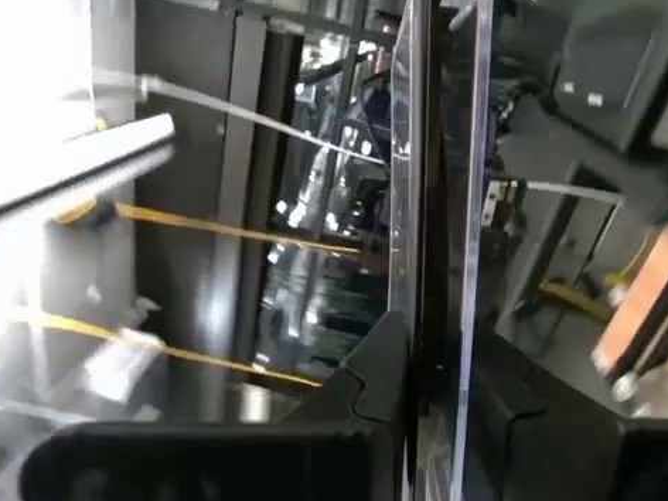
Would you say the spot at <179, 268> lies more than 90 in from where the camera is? yep
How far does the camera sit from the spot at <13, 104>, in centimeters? 250.8 cm
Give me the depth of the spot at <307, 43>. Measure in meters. 3.559 m
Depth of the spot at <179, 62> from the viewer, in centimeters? 368.8 cm
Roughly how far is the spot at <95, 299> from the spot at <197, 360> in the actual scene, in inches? 42.2 in
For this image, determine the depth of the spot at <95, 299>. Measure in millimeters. 3956 mm
